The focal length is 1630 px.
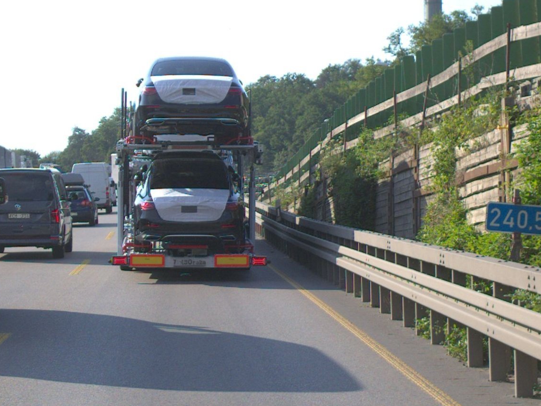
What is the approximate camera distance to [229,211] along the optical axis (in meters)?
26.0

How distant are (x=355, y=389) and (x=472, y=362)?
80.4 inches

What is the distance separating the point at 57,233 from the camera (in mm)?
34436

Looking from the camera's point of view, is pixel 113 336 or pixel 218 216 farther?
pixel 218 216

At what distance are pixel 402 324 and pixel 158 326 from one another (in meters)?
2.71

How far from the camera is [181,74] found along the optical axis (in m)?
26.1

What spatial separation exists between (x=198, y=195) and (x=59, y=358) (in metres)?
11.5

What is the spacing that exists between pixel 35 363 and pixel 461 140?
924 cm

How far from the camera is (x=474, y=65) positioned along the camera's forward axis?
2213 centimetres

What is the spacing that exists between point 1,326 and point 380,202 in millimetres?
12465

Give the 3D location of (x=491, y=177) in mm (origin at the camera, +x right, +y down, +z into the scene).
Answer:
(2683, -303, 19972)

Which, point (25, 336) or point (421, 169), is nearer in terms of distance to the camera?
point (25, 336)

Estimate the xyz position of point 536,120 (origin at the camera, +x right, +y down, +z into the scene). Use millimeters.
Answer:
(2923, -900, 18051)

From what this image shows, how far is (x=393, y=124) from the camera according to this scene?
3175cm

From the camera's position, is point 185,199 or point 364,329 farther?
point 185,199

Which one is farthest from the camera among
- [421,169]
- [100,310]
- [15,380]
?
[421,169]

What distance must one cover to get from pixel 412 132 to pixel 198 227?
4155mm

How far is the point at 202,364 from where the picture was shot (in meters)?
14.1

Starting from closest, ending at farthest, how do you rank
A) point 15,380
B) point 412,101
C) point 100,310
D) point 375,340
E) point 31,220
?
point 15,380 < point 375,340 < point 100,310 < point 412,101 < point 31,220

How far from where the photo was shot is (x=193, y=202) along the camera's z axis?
2593 centimetres

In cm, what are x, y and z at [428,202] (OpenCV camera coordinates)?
(241, -1, 2500)

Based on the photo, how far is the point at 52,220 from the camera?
113 feet

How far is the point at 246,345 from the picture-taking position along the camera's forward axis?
15.9 m
